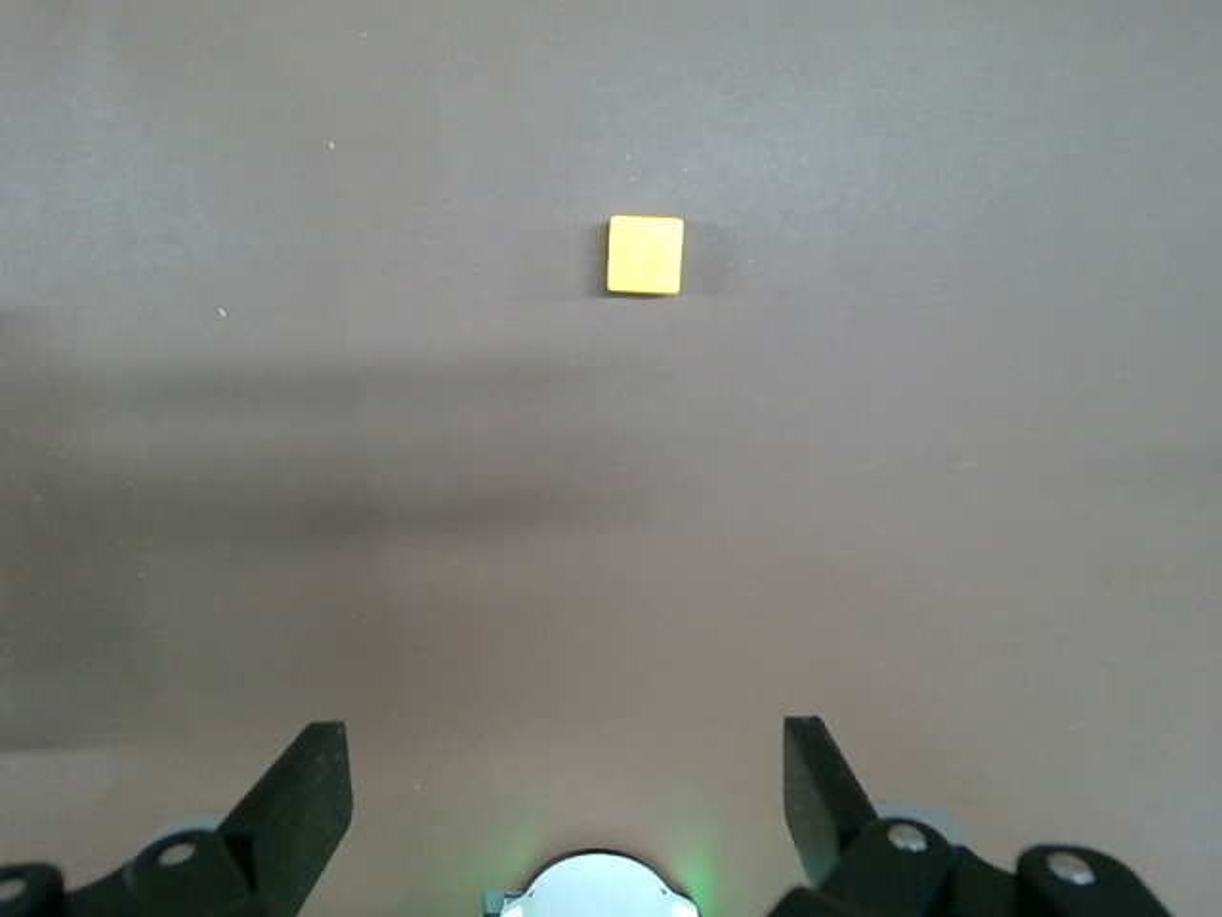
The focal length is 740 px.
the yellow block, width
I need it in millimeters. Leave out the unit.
47
